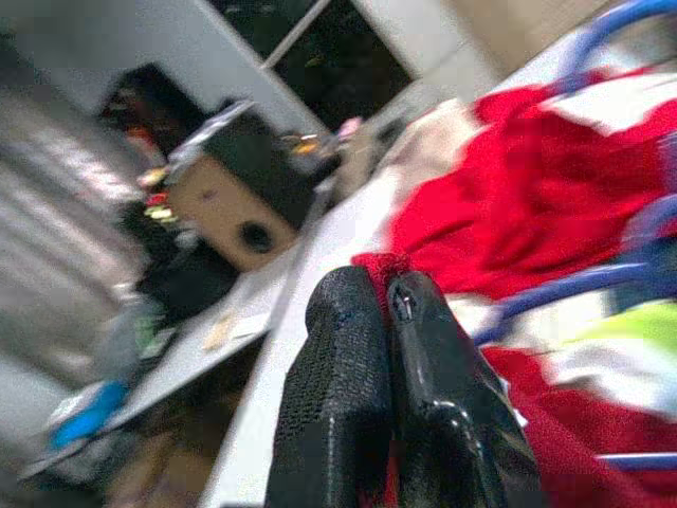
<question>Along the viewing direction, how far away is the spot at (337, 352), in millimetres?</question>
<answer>64mm.</answer>
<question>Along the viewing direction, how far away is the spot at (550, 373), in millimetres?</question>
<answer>254mm.</answer>
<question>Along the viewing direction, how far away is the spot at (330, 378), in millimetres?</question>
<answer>61mm.</answer>
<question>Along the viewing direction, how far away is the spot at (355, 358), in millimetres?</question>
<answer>64mm.</answer>
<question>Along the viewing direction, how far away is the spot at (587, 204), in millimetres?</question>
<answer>305mm.</answer>
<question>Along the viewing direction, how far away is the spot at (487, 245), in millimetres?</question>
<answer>337mm.</answer>
